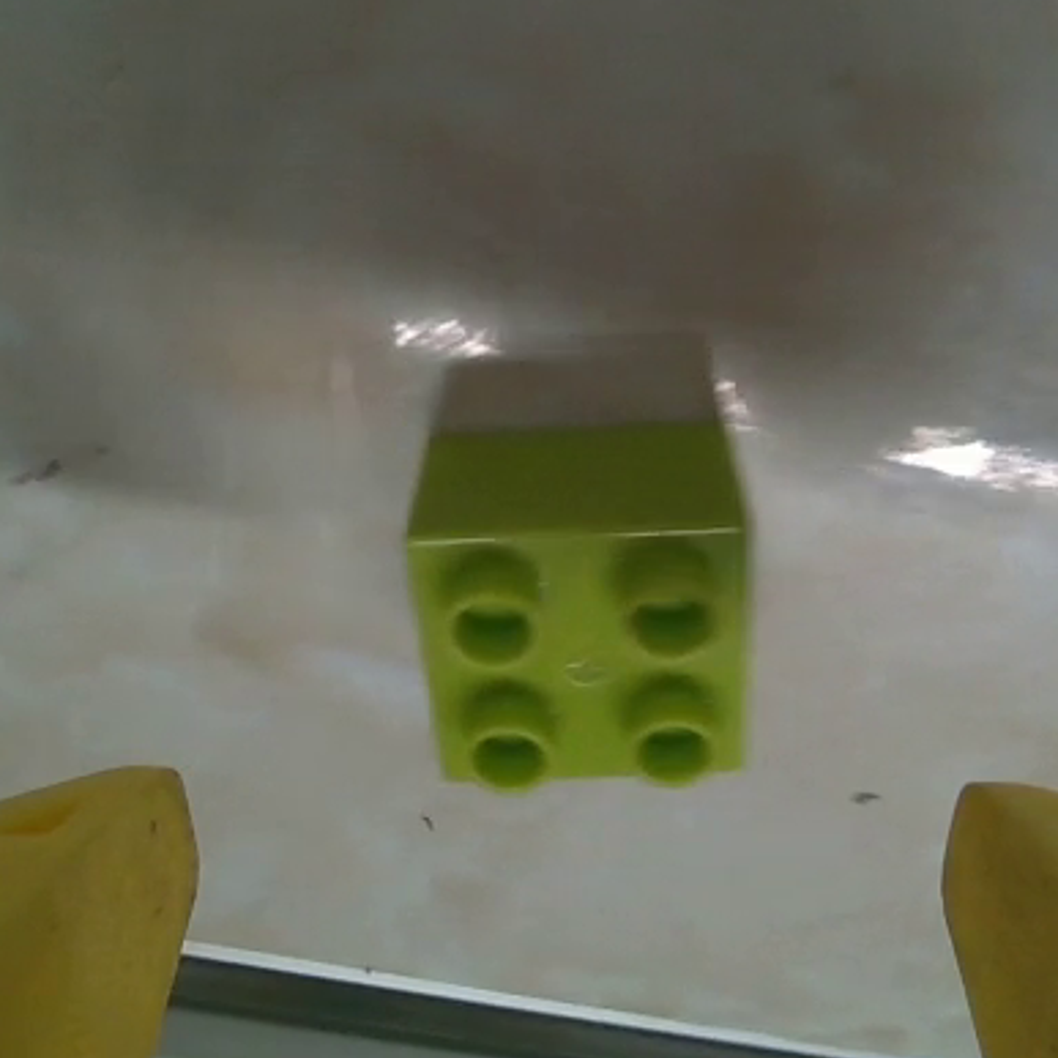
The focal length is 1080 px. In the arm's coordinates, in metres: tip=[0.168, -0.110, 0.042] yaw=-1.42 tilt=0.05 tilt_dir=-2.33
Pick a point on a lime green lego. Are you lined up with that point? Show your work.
Lime green lego: pixel (578, 550)
Where the gripper would land: (568, 713)
Offset right in the picture ≈ 0.001 m
Offset up in the picture ≈ 0.020 m
Picture right, in the arm's axes = (cos(yaw), sin(yaw)) = (cos(-1.42), sin(-1.42)) = (0.150, -0.989)
Picture up, in the arm's axes = (-sin(yaw), cos(yaw)) = (0.989, 0.150)
Move = offset right × picture right + offset up × picture up = 0.001 × (0.150, -0.989) + 0.020 × (0.989, 0.150) = (0.020, 0.002) m
New position = tip + move = (0.168, -0.110) + (0.020, 0.002) = (0.188, -0.108) m
Length of the move = √(0.020² + 0.002²) = 0.02010 m
Lined up (within 0.02 m)? 0.02010 ≥ 0.02, so no
